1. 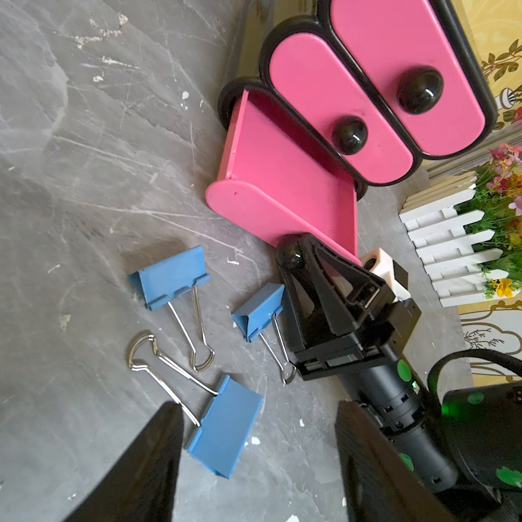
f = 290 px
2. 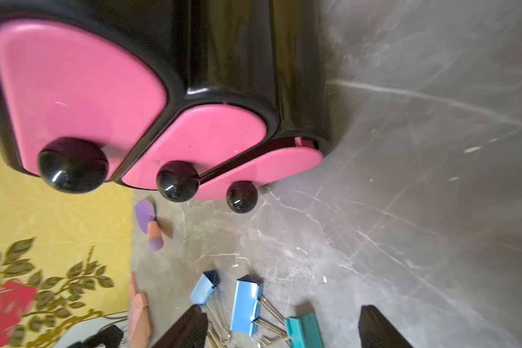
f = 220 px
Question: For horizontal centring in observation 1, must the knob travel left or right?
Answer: Left.

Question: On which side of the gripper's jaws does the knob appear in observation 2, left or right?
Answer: Left.

